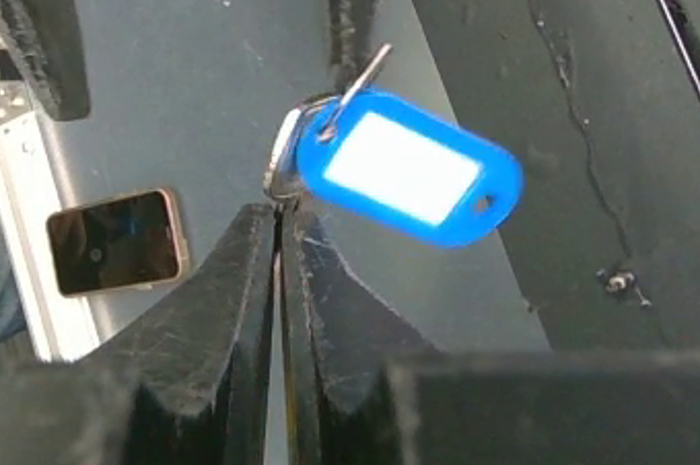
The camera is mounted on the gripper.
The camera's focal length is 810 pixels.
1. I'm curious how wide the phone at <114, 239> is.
approx. 6.9 centimetres
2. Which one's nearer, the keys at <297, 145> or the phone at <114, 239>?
the keys
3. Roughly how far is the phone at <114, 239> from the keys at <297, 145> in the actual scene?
approx. 54.7 centimetres
